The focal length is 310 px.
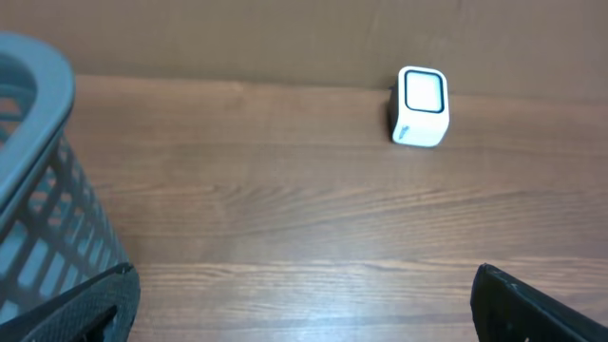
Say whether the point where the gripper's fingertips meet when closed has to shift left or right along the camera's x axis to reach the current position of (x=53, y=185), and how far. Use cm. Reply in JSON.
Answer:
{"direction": "left", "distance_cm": 15.3}

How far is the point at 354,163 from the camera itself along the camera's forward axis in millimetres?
530

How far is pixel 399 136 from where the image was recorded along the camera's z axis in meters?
0.553

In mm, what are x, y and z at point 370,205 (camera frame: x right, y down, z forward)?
(101, 53, 483)

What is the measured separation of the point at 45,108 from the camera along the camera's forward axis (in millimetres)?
167

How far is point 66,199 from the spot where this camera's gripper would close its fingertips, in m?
0.207

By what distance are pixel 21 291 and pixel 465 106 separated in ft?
2.382

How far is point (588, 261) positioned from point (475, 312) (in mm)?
541

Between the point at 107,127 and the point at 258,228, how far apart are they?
1.054 feet

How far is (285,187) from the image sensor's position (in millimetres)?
486

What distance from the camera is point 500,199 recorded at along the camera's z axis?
0.518m

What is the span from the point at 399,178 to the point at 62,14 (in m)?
0.641

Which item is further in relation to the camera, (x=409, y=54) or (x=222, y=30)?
(x=409, y=54)

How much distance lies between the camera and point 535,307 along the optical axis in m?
0.068

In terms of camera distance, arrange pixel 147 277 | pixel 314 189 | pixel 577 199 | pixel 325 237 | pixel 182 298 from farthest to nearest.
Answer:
pixel 577 199 → pixel 314 189 → pixel 325 237 → pixel 182 298 → pixel 147 277

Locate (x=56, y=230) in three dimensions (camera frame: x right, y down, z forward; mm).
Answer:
(-157, 37, 193)

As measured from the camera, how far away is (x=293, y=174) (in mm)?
503

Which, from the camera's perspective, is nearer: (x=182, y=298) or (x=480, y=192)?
(x=182, y=298)

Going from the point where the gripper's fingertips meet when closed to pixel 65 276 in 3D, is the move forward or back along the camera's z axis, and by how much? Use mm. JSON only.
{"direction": "forward", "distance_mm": 113}

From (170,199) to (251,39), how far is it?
0.326 metres

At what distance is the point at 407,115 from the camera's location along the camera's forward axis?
52.8cm

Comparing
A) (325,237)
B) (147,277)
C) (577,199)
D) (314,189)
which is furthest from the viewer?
(577,199)

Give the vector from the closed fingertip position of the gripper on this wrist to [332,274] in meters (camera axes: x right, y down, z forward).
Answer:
(0.037, 0.103, 0.318)

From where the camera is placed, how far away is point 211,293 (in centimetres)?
38.3

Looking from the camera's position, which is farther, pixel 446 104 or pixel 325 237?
pixel 446 104

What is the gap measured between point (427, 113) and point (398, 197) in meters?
0.156

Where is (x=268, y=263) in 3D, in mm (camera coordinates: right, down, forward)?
(-49, 122, 412)
